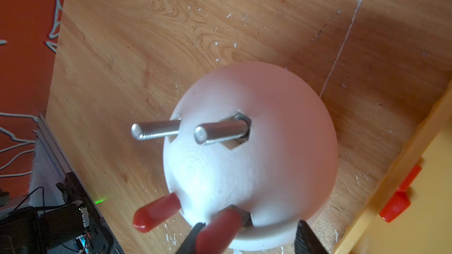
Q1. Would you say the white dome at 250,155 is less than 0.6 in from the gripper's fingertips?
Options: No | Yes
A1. No

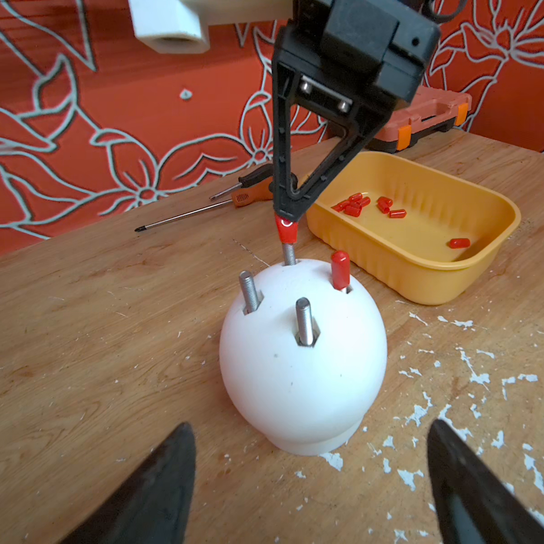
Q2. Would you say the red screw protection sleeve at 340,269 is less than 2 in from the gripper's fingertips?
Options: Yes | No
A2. No

